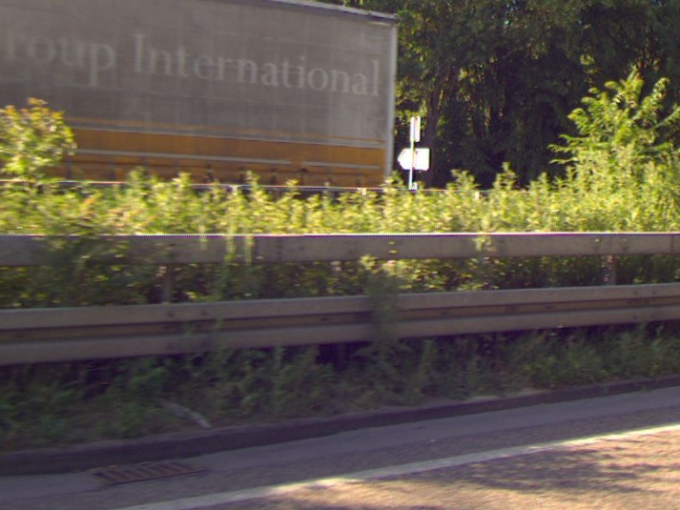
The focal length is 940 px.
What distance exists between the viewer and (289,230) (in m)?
7.12

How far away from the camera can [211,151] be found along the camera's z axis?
1428cm

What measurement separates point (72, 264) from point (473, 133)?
3475 centimetres

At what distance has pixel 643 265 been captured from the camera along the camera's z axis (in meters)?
8.83

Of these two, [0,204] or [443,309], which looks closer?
[0,204]

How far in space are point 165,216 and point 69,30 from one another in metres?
7.54

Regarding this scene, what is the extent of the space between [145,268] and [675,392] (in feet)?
13.2

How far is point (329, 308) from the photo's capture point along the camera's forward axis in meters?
6.50

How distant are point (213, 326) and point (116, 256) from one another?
0.75 meters

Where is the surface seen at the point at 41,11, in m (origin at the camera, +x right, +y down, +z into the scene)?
(-4.10, -3.22, 12.90)

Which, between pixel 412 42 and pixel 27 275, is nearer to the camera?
pixel 27 275

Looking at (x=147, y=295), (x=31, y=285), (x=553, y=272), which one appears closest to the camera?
(x=31, y=285)

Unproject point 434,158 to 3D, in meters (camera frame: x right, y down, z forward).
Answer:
(1.66, -1.63, 16.27)

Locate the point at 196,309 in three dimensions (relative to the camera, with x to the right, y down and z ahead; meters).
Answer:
(-0.90, 0.32, 6.03)

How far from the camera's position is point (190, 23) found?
1398 cm

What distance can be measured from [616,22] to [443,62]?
23.8 meters

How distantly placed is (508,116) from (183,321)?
33.9 metres

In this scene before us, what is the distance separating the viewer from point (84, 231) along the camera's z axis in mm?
5759

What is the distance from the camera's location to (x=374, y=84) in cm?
1558

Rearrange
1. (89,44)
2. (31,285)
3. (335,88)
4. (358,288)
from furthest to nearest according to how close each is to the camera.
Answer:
(335,88) > (89,44) > (358,288) > (31,285)

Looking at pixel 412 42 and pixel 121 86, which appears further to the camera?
pixel 412 42

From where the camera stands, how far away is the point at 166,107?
13.8 metres

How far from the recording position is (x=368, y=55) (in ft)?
50.9
